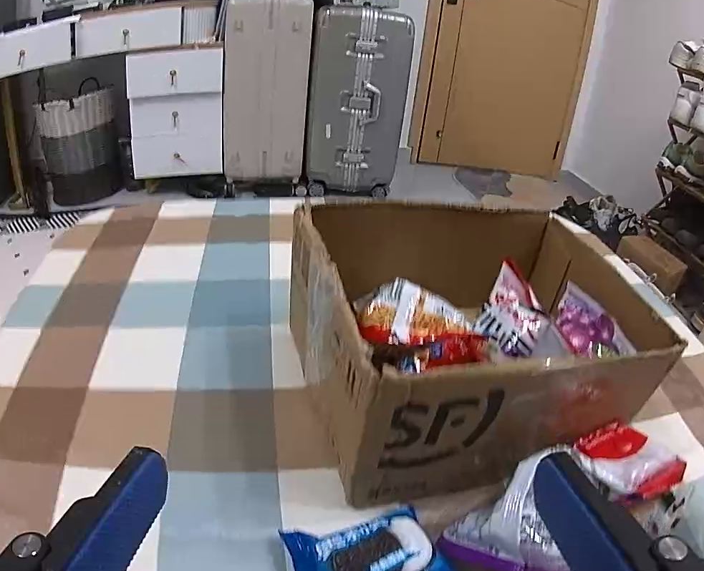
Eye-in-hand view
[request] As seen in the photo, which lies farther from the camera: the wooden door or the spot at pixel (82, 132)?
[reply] the wooden door
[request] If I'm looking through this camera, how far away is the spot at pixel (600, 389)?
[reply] 24.5 cm
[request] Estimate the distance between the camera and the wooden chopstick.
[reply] There isn't a wooden chopstick in this view.
